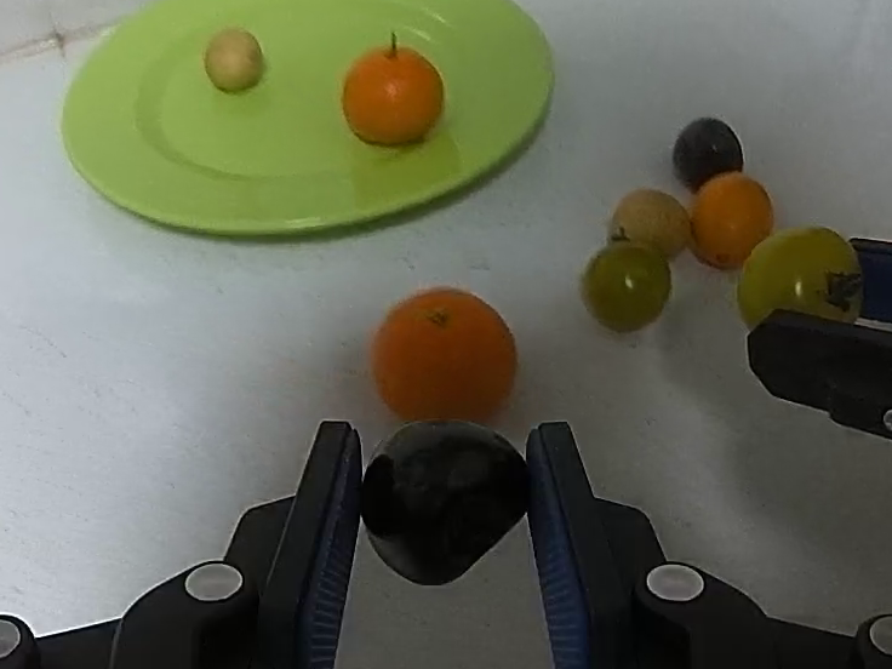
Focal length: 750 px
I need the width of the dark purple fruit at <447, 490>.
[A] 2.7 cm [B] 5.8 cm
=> [A] 2.7 cm
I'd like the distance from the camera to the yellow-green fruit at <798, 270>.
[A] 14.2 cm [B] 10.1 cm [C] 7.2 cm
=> [A] 14.2 cm
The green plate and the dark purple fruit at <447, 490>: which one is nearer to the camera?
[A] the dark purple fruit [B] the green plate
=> [A] the dark purple fruit
